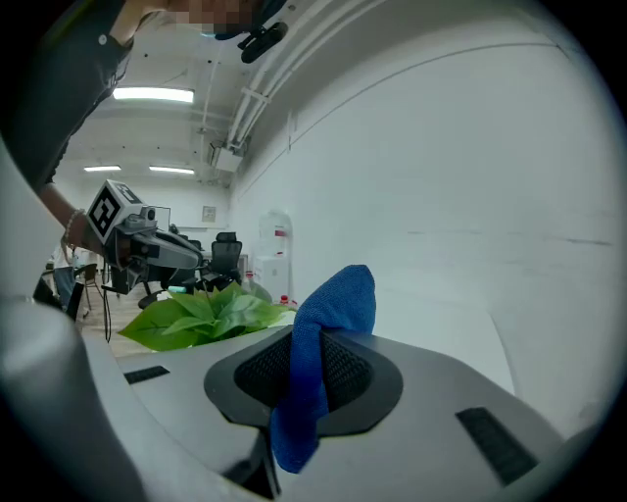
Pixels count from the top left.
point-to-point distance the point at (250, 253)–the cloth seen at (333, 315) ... 2664 millimetres
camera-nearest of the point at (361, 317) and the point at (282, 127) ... the point at (361, 317)
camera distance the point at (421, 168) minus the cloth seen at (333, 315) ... 463 millimetres
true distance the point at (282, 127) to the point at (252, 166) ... 1186 millimetres
